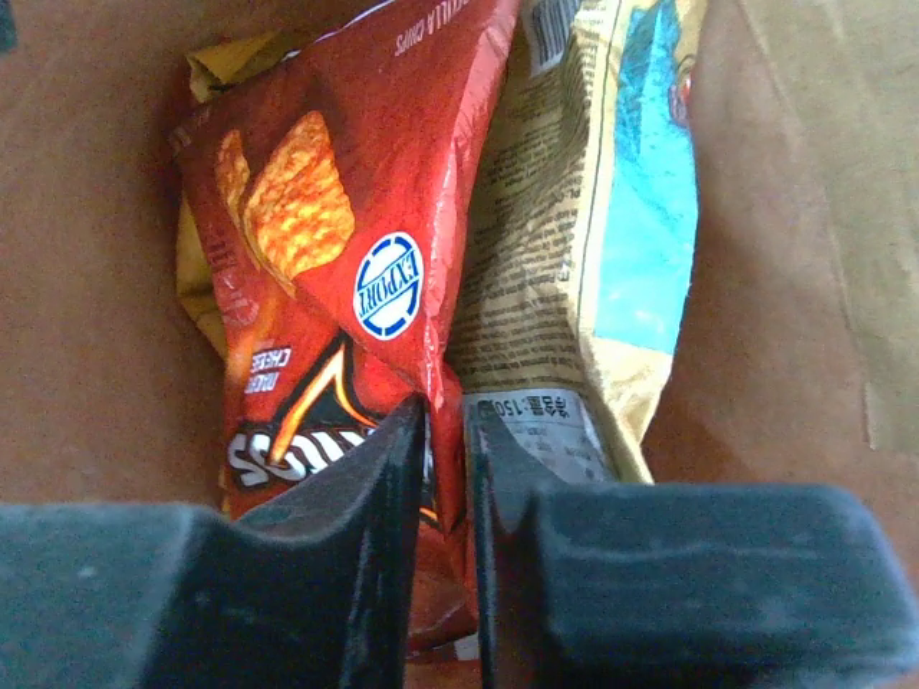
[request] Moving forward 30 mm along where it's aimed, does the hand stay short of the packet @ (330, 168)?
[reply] Yes
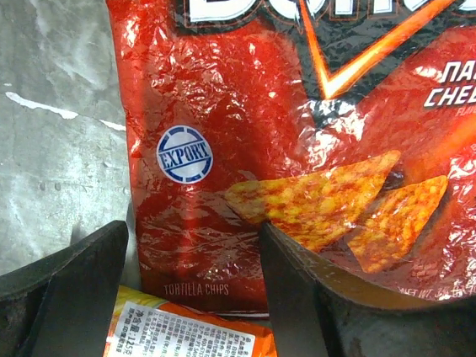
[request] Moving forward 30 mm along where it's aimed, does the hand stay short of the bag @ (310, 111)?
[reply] No
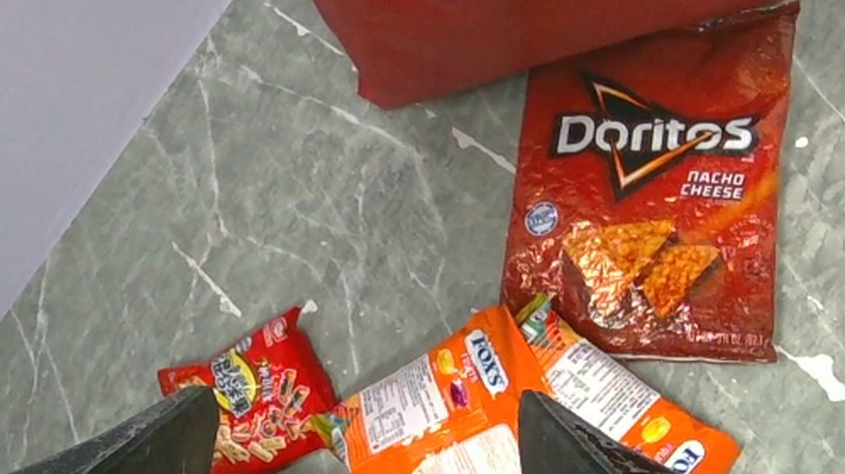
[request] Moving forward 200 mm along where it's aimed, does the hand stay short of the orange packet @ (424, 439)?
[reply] No
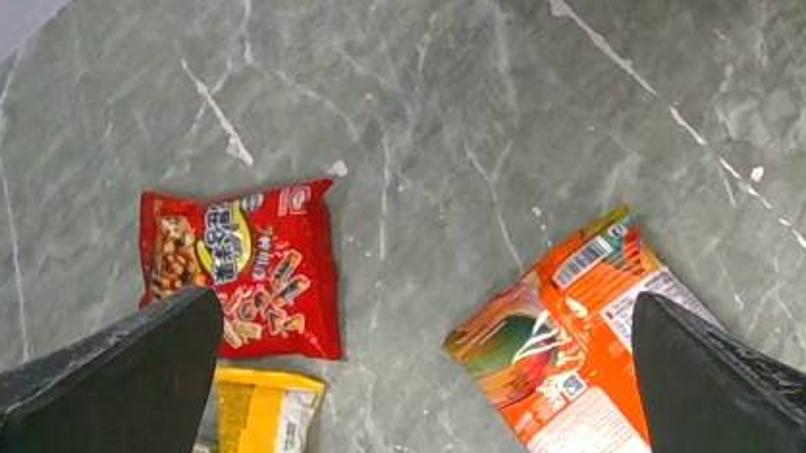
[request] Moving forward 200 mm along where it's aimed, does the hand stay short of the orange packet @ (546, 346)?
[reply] No
